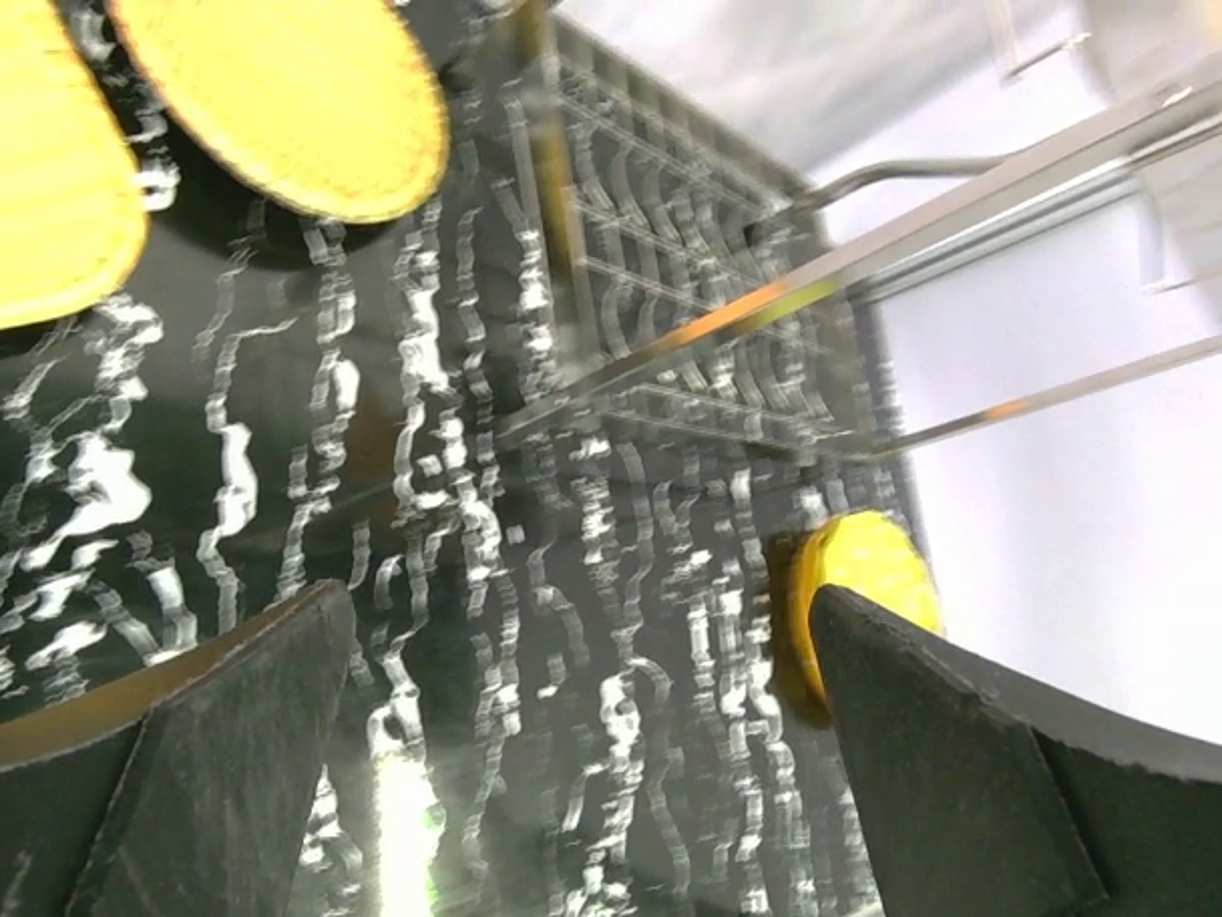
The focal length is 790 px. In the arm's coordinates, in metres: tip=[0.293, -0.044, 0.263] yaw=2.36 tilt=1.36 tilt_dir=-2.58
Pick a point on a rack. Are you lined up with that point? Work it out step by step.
Rack: pixel (716, 340)
Spot straight below the gripper: (134, 705)
Gap right in the picture ≈ 0.175 m
Gap up in the picture ≈ 0.180 m
Picture right, in the arm's axes = (cos(yaw), sin(yaw)) = (cos(2.36), sin(2.36)) = (-0.710, 0.704)
Picture up, in the arm's axes = (-sin(yaw), cos(yaw)) = (-0.704, -0.710)
Move = gap right × picture right + gap up × picture up = 0.175 × (-0.710, 0.704) + 0.180 × (-0.704, -0.710) = (-0.251, -0.005) m
Target = tip + move = (0.293, -0.044) + (-0.251, -0.005) = (0.042, -0.049) m
Distance to move = √((-0.251)² + (-0.005)²) = 0.251 m
Lined up (within 0.02 m)? 0.251 ≥ 0.02, so no
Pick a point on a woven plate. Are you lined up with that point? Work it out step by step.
Woven plate: pixel (314, 99)
Spot straight below the gripper: (134, 705)
Gap right in the picture ≈ 0.010 m
Gap up in the picture ≈ 0.317 m
Picture right, in the arm's axes = (cos(yaw), sin(yaw)) = (cos(2.36), sin(2.36)) = (-0.710, 0.704)
Picture up, in the arm's axes = (-sin(yaw), cos(yaw)) = (-0.704, -0.710)
Move = gap right × picture right + gap up × picture up = 0.010 × (-0.710, 0.704) + 0.317 × (-0.704, -0.710) = (-0.230, -0.218) m
Target = tip + move = (0.293, -0.044) + (-0.230, -0.218) = (0.063, -0.262) m
Distance to move = √((-0.230)² + (-0.218)²) = 0.317 m
Lined up (within 0.02 m)? 0.317 ≥ 0.02, so no
